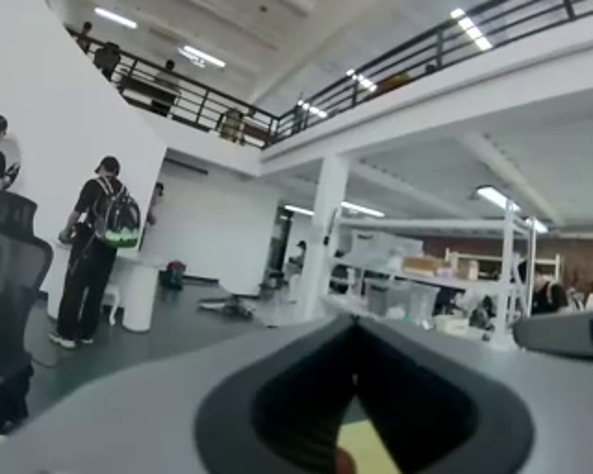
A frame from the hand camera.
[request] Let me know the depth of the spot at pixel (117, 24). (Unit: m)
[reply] 5.53
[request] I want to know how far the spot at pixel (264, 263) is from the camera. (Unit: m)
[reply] 6.71
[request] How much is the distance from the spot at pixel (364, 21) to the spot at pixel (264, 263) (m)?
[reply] 5.49
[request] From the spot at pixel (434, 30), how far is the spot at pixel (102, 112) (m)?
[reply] 3.71
